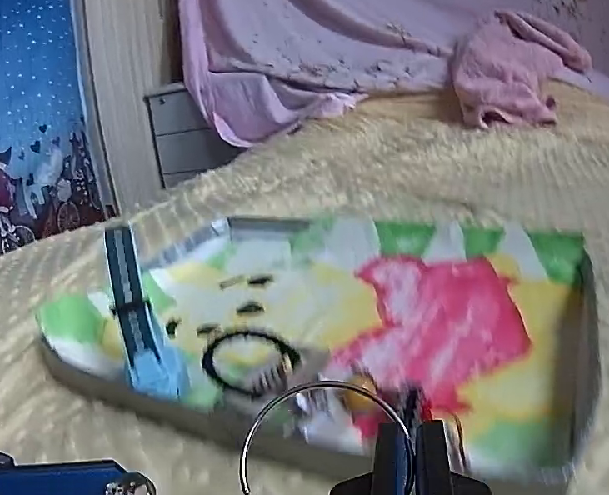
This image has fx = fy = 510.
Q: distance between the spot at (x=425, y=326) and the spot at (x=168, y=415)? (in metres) ~0.183 m
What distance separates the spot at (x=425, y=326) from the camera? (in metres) ~0.346 m
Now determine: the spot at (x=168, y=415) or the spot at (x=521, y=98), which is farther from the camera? the spot at (x=521, y=98)
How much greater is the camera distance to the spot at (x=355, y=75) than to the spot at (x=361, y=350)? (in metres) ~0.959 m
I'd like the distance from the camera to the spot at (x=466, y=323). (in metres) ~0.341 m
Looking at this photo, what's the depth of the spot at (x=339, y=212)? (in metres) ~0.586 m
